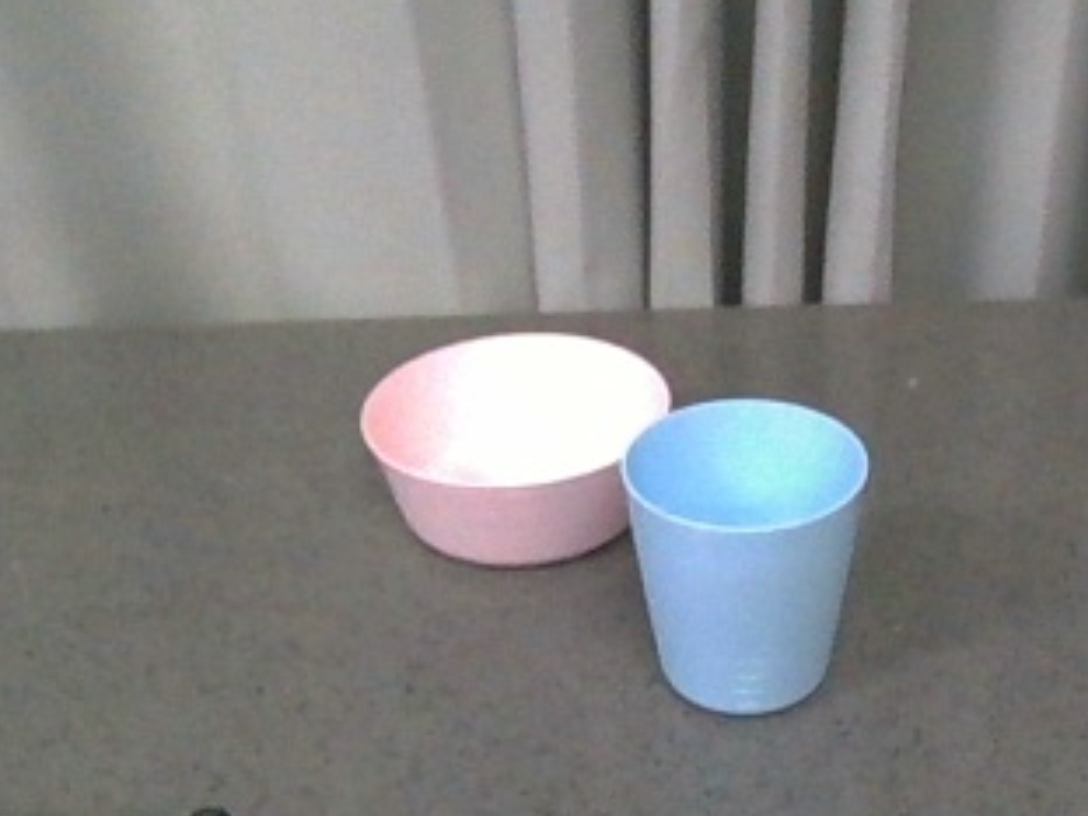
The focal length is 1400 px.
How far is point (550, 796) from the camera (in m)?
0.426
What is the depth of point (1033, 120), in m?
0.682
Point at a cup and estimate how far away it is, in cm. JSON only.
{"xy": [743, 488], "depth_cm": 46.9}
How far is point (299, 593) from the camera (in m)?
0.515
